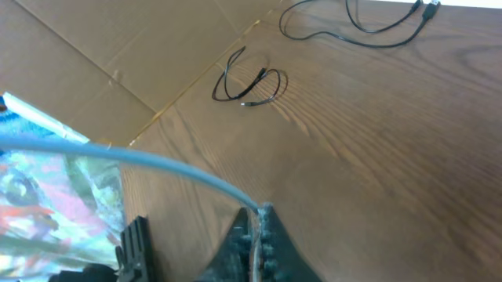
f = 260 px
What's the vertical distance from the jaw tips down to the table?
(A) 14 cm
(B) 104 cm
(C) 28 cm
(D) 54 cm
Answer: C
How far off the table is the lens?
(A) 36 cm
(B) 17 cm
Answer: A
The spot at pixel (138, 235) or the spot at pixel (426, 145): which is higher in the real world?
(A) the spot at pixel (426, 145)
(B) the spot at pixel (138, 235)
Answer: B
